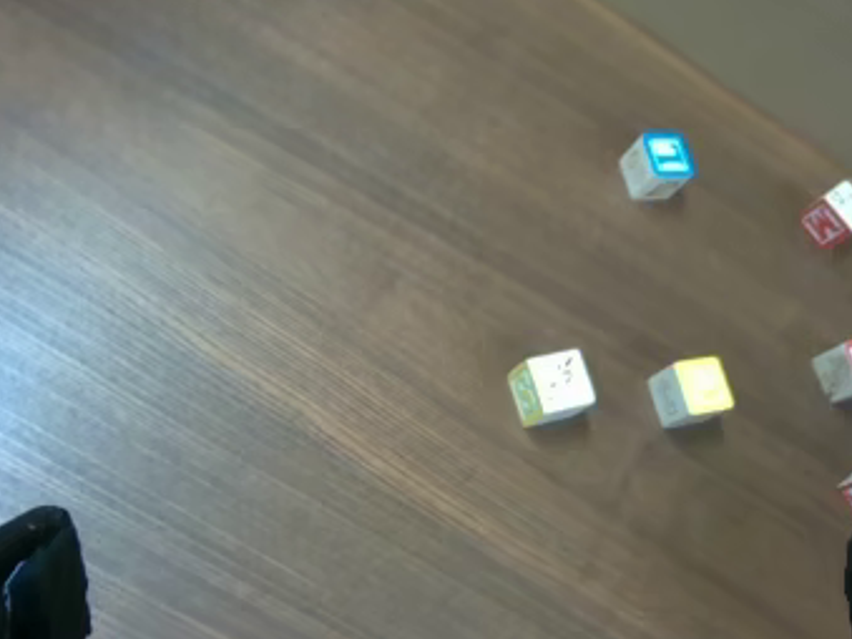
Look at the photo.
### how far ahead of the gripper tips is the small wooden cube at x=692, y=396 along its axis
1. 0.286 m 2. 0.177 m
1

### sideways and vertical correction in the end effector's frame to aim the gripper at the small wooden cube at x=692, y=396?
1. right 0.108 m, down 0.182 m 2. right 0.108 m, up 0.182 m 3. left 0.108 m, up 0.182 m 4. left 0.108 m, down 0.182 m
1

